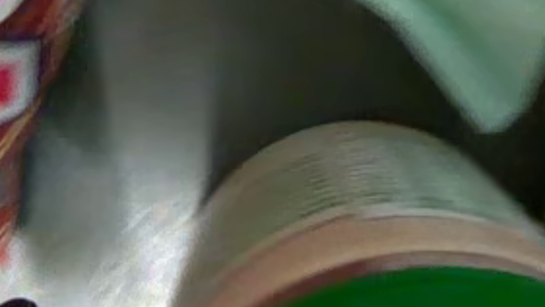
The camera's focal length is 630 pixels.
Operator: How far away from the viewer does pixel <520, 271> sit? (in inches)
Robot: 2.8 in
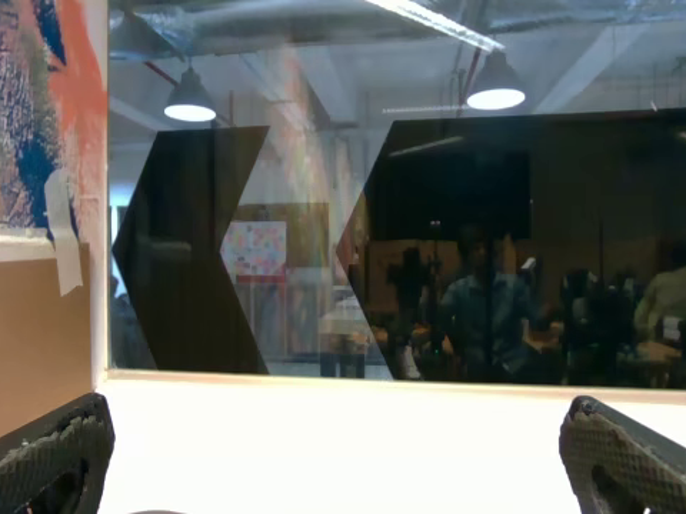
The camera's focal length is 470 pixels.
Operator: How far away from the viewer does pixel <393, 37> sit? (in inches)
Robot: 28.1 in
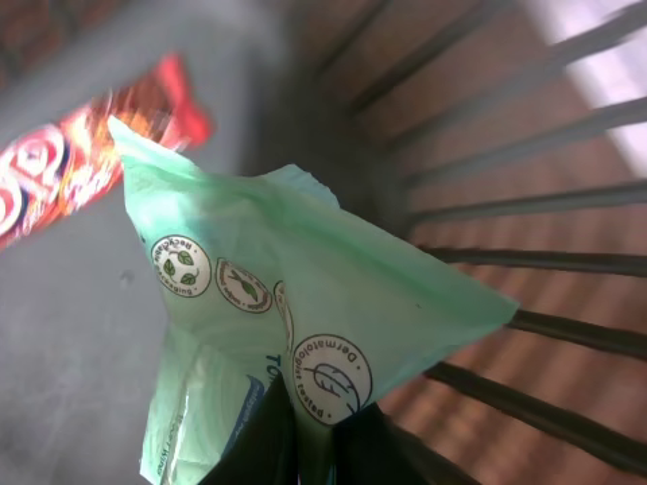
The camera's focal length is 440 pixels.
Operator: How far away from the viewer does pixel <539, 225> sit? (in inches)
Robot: 9.4 in
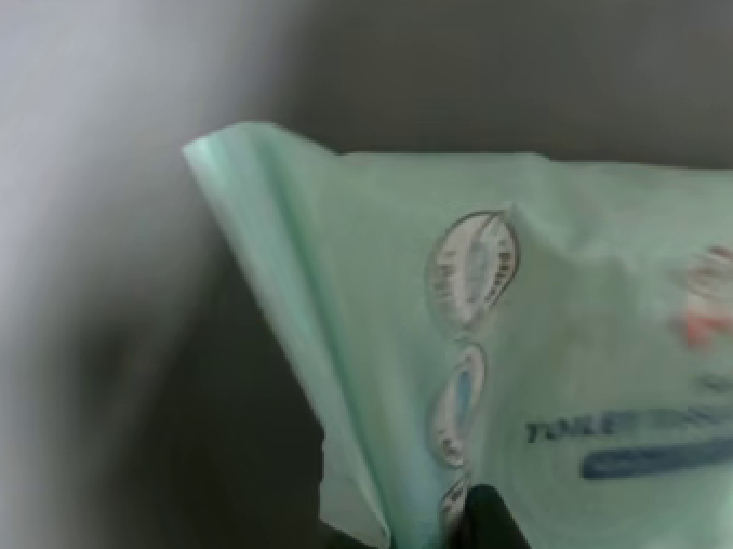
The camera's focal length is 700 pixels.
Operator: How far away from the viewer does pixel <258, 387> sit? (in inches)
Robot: 3.8 in
